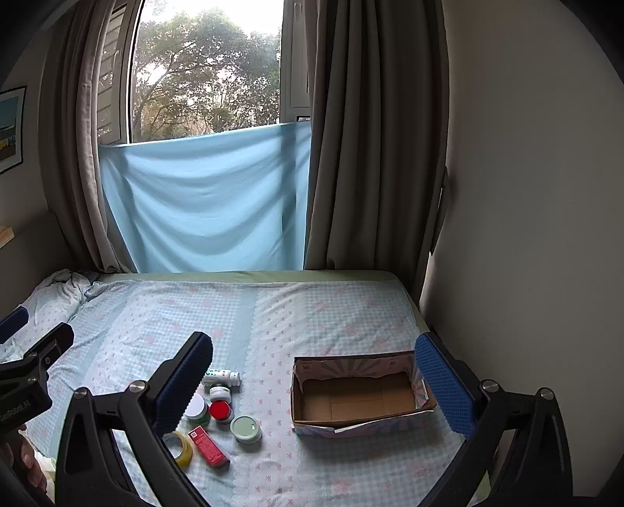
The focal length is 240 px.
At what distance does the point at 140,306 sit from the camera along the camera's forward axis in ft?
2.611

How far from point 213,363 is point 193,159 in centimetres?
91.1

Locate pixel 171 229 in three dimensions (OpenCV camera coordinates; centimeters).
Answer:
(-76.1, -20.2, 112.7)

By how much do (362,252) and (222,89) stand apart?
3.372ft

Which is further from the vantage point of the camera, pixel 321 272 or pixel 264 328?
pixel 321 272

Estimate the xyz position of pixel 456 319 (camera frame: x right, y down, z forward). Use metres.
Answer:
(0.559, 0.205, 0.792)

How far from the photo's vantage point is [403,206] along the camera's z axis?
938 mm

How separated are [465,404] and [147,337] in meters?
0.904

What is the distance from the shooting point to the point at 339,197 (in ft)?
2.956

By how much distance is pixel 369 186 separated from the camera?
88.9 cm

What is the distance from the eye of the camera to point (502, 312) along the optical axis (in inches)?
21.19

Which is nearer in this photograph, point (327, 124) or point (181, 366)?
point (181, 366)

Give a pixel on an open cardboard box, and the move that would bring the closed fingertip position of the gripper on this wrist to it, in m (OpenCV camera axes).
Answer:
(359, 398), offset (0.120, 0.299, 0.407)

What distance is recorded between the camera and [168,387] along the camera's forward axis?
0.067 metres

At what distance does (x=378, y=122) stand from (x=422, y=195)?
0.341 metres

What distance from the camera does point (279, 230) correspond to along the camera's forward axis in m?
1.186

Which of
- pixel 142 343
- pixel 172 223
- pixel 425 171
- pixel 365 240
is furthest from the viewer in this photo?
pixel 172 223

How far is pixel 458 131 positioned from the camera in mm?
665
